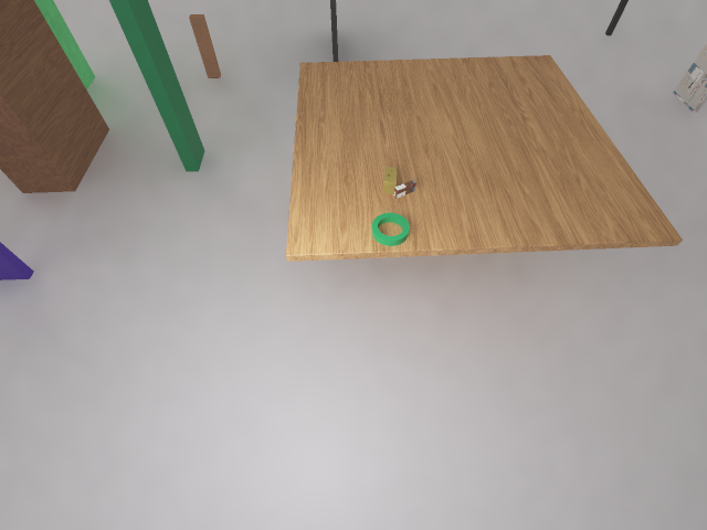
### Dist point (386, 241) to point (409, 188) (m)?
0.23m.

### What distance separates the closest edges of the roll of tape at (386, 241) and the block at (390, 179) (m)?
0.11m.

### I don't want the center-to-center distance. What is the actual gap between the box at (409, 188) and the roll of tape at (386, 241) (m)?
0.09m.

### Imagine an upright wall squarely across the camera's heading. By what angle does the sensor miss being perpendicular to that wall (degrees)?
36 degrees.

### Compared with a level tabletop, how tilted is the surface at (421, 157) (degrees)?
0 degrees.

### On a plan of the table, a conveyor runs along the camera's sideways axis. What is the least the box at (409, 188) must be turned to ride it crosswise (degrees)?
61 degrees.

